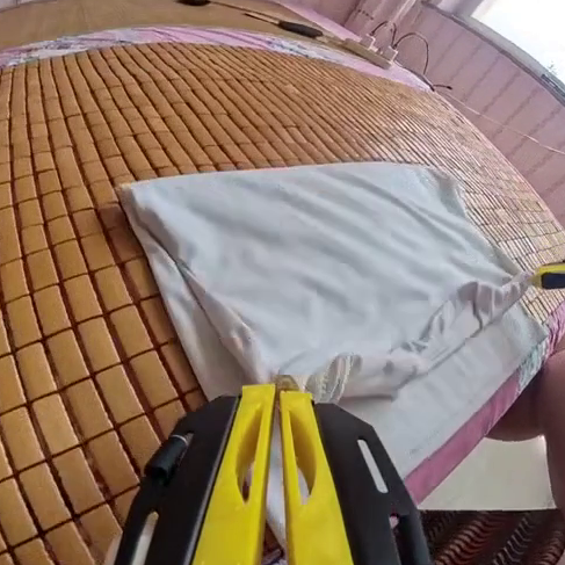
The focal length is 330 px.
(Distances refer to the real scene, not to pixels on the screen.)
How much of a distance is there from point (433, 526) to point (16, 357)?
0.628 metres

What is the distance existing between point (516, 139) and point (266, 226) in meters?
1.734

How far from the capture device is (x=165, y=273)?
253 mm

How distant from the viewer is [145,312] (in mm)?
231

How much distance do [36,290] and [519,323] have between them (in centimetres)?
57.8

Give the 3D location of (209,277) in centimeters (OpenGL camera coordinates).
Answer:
(-5.9, 0.5, -26.5)

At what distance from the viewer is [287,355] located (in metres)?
0.244

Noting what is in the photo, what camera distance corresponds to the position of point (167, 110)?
407 mm

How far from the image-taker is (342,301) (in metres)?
0.301

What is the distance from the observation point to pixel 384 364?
257 millimetres

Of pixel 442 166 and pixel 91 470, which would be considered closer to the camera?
pixel 91 470

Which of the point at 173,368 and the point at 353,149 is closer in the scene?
the point at 173,368

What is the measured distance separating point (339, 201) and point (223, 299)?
0.212 metres

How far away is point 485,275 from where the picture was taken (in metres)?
0.435

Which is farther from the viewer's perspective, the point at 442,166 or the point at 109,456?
the point at 442,166

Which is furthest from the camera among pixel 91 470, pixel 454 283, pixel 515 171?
pixel 515 171

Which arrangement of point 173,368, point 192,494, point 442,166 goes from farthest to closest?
point 442,166 > point 173,368 > point 192,494

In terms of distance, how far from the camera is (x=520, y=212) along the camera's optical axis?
2.398ft

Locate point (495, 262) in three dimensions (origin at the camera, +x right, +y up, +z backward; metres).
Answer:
(0.342, 0.053, -0.477)

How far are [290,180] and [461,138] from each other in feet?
2.580

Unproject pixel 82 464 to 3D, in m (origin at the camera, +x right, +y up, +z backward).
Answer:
(-0.124, -0.101, -0.154)

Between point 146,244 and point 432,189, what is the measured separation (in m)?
0.459

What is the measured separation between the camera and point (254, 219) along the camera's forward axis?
0.324 meters
